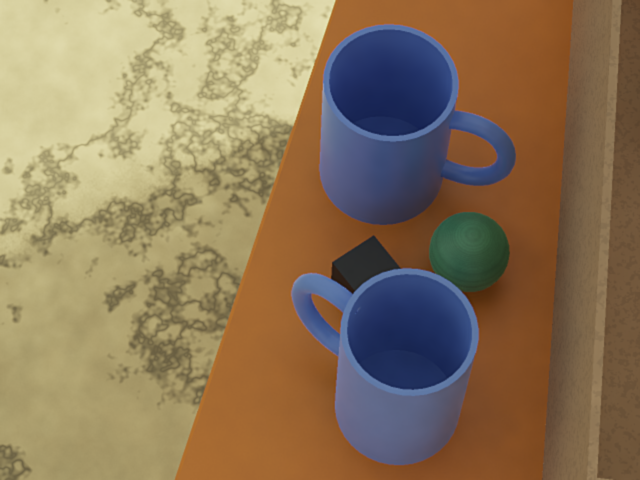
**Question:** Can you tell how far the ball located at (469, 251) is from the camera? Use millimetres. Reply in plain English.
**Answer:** Maybe 940 millimeters.

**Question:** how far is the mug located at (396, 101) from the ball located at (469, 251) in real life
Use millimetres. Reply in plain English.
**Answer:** About 107 millimeters apart.

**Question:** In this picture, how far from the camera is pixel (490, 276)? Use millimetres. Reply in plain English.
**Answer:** About 947 millimeters from the camera.

